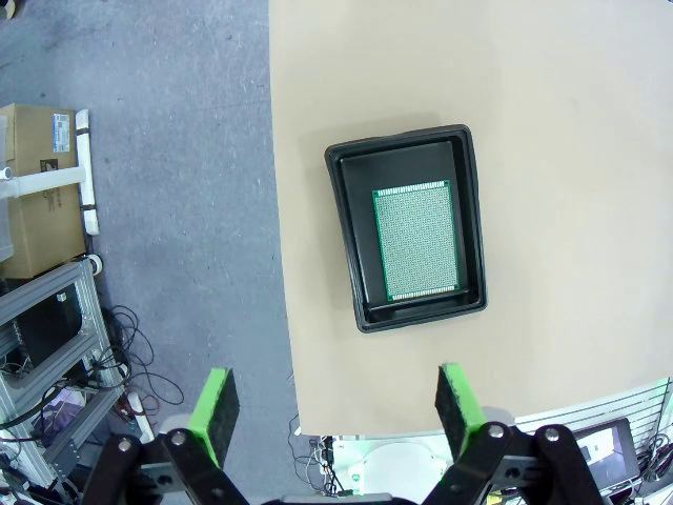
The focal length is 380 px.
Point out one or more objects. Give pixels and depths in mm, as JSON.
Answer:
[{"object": "black ESD tray", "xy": [347, 233], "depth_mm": 351}, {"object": "cardboard box", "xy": [44, 234], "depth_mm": 1056}]

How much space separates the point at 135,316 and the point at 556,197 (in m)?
1.539

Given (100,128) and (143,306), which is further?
(143,306)

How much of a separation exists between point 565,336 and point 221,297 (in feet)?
3.953

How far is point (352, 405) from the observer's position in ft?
1.469

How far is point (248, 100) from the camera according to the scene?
117.7cm

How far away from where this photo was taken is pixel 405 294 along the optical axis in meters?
0.403

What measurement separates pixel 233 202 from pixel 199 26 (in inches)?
25.78

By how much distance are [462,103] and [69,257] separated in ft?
4.740

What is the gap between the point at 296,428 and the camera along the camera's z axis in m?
1.546

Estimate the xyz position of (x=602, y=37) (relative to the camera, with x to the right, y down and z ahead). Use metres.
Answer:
(0.316, -0.262, 0.314)

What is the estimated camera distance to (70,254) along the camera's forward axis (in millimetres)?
1209

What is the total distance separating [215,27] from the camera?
43.25 inches

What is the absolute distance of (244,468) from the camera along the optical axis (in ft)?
5.390

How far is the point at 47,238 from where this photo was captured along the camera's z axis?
1073mm

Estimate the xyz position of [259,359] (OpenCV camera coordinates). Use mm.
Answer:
(-309, 406, 1447)

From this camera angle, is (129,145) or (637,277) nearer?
(637,277)

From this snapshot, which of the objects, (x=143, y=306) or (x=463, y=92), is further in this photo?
(x=143, y=306)
